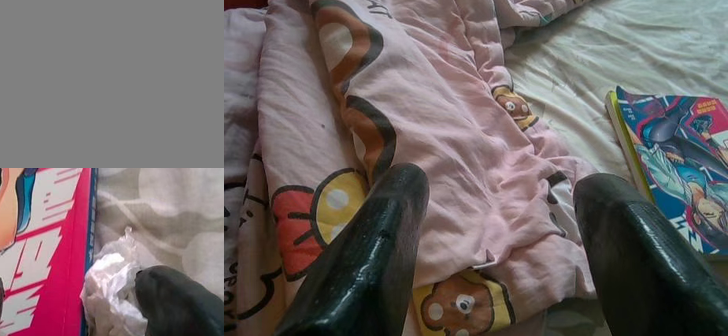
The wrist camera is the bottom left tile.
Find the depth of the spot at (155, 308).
9.7 cm

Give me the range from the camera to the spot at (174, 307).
8.2 cm

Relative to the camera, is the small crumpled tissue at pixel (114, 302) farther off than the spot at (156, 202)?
no

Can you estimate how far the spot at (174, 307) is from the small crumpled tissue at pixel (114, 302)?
2.4 cm

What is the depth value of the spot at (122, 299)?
10.2 cm

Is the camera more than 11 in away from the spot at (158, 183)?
no

